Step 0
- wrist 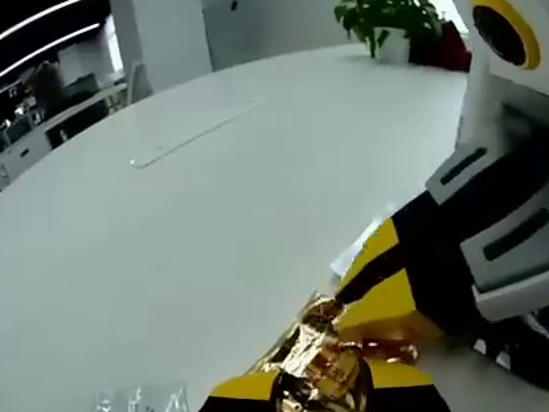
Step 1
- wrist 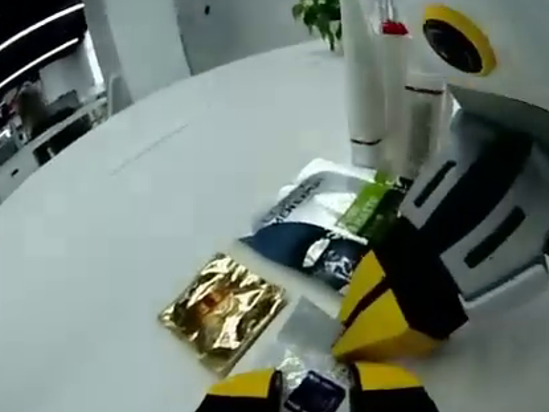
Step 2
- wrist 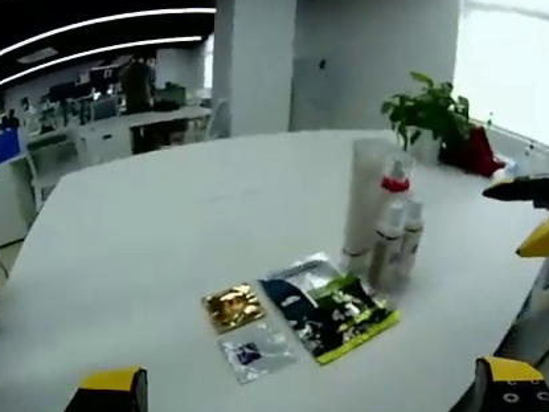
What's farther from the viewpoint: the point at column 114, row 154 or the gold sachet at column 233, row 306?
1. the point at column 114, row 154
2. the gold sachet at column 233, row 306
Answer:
1. the point at column 114, row 154
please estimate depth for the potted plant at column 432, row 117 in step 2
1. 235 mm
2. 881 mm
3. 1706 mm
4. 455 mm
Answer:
2. 881 mm
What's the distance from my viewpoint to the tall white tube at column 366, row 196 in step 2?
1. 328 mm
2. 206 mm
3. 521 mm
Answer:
1. 328 mm
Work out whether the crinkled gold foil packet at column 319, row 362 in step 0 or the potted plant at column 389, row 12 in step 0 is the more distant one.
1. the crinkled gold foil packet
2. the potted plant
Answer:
2. the potted plant
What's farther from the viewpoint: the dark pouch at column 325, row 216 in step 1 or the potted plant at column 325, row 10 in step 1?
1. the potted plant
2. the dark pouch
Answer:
1. the potted plant
